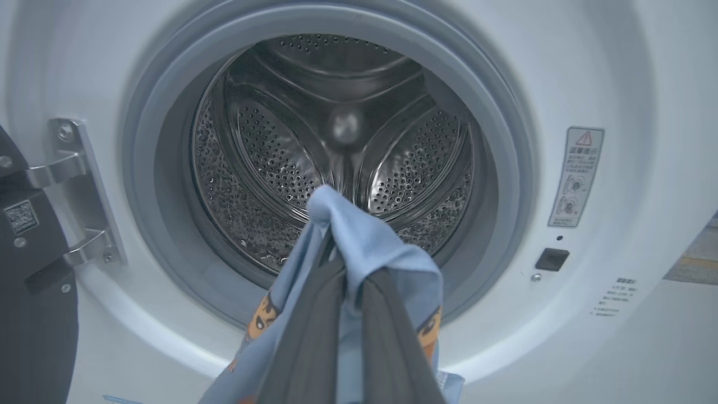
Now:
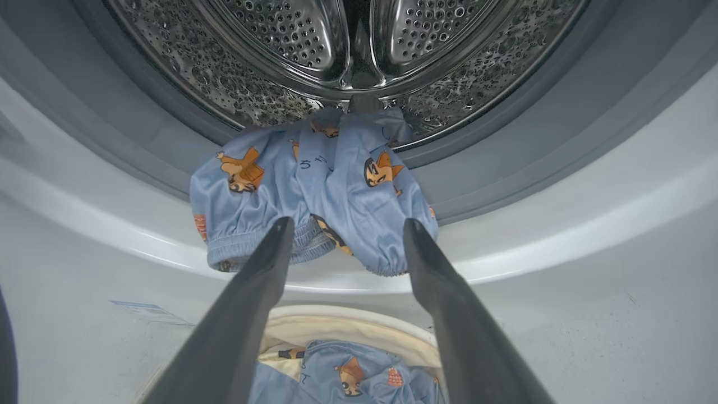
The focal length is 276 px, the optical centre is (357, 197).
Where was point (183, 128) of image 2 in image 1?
[226, 267]
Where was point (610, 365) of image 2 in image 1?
out of view
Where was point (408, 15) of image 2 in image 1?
[380, 185]
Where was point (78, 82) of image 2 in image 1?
[185, 245]
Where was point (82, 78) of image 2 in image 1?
[187, 242]
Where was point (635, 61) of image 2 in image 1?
[474, 261]
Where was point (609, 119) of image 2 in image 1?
[469, 289]
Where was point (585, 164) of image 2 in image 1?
[467, 312]
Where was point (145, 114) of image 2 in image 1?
[209, 260]
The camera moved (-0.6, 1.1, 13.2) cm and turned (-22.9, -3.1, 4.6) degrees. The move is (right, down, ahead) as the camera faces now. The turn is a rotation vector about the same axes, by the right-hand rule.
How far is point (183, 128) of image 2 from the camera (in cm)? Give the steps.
In image 1: (226, 267)
Lens distortion: small
Without the rotation = (226, 267) rotated by (22.9, 3.1, -4.6) degrees = (248, 164)
Shift in x = 248 - 183 = 65 px
Pixels from centre = 248 - 357 = -109 px
Depth = (focal length * move right - pixels from centre * move ahead) / shift = (276 * (-0.6) - (-109) * 13.2) / 65 = (-165.6 - (-1438.8)) / 65 = 1273.2 / 65 = 19.6 cm
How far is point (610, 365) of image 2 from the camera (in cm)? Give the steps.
In image 1: out of view, so can't triangulate
Depth by eye: about 45.2 cm
